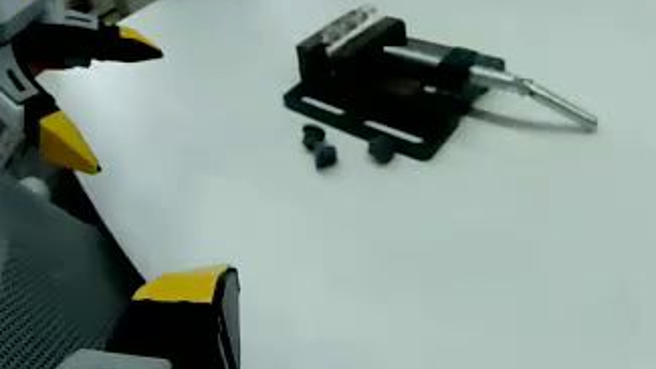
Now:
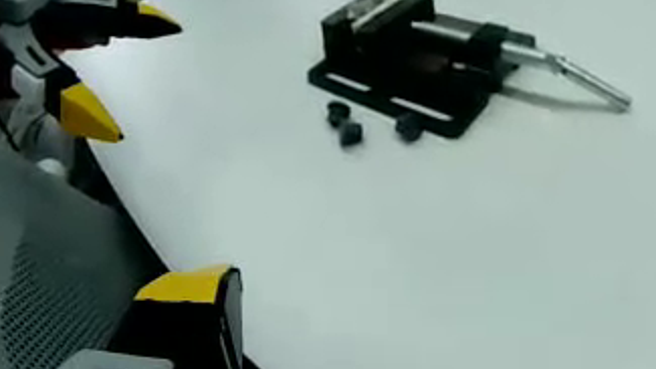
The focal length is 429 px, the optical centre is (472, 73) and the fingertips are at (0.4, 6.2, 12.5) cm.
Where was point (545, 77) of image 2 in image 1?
[514, 99]
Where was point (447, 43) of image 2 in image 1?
[418, 67]
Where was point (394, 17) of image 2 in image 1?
[367, 41]
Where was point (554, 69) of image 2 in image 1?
[522, 92]
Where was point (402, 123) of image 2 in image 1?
[375, 146]
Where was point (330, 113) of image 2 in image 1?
[305, 136]
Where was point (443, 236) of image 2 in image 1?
[417, 254]
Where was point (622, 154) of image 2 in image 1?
[596, 171]
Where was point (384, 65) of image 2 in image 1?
[358, 89]
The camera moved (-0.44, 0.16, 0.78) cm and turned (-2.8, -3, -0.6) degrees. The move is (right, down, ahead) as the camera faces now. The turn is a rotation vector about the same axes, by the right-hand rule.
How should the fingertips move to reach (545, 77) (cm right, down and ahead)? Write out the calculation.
Match in image 1: (514, 99)
Lens distortion: small
Without the rotation = (514, 99) rotated by (2.8, 3, 0.6) degrees = (537, 79)
Parallax in x = 537 − 545 = -8 px, too small to triangulate
Depth ≈ 32.8 cm
Right of the camera = (x − centre x) × depth / focal length = (545 − 472) × 32.8 / 429 = 5.6 cm
Down from the camera = (y − centre y) × depth / focal length = (77 − 73) × 32.8 / 429 = 0.3 cm
From the fingertips = (right, down, depth) − fingertips = (5.6, 0.3, 32.8) − (0.4, 6.2, 12.5) = (5.2, -5.9, 20.3) cm
Between the fingers? no
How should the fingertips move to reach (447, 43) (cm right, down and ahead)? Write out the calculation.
Match in image 1: (418, 67)
Lens distortion: small
Without the rotation = (418, 67) rotated by (2.8, 3, 0.6) degrees = (441, 46)
Parallax in x = 441 − 447 = -6 px, too small to triangulate
Depth ≈ 32.0 cm
Right of the camera = (x − centre x) × depth / focal length = (447 − 472) × 32.0 / 429 = -1.9 cm
Down from the camera = (y − centre y) × depth / focal length = (43 − 73) × 32.0 / 429 = -2.2 cm
From the fingertips = (right, down, depth) − fingertips = (-1.9, -2.2, 32.0) − (0.4, 6.2, 12.5) = (-2.3, -8.4, 19.5) cm
Between the fingers? no
